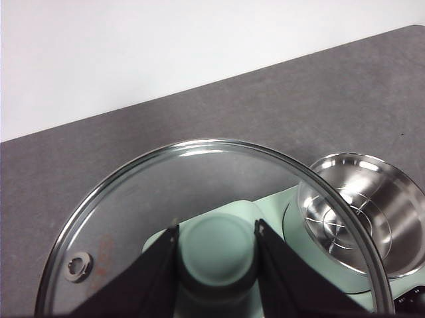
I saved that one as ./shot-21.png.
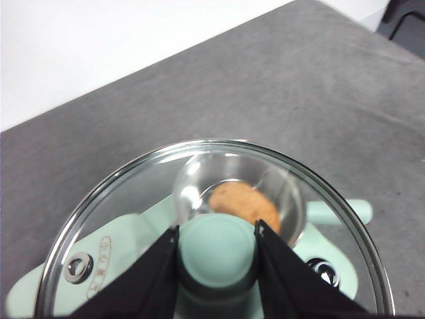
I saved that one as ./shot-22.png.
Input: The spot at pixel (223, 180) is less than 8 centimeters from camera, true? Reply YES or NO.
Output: NO
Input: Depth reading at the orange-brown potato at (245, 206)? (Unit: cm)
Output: I'd estimate 17.5 centimeters.
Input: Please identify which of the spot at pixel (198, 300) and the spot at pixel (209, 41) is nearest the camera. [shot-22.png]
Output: Closer: the spot at pixel (198, 300)
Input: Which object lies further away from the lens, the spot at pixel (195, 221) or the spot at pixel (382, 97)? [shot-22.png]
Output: The spot at pixel (382, 97) is deeper.
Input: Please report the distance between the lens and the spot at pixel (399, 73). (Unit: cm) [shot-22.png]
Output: Around 70.4 centimeters.
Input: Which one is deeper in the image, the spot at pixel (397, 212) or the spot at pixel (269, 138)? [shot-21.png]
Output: The spot at pixel (269, 138), it's more distant.
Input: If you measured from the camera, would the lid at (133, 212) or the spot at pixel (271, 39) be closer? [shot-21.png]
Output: That would be the lid at (133, 212).
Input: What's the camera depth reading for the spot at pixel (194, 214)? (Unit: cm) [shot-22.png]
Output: 15.9 centimeters or so.
